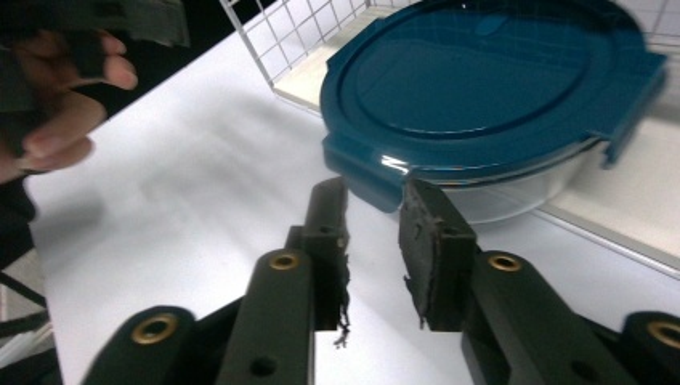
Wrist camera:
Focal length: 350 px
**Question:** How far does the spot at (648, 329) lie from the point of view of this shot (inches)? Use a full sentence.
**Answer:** The spot at (648, 329) has a depth from the camera of 2.1 inches.

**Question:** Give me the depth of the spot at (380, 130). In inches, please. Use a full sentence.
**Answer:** In this image, the depth of the spot at (380, 130) is roughly 6.5 inches.

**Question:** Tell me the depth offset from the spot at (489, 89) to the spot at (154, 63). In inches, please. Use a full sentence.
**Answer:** Relative to the spot at (489, 89), the spot at (154, 63) is further back by 13.1 inches.

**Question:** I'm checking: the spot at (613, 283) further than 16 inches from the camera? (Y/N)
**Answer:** N.

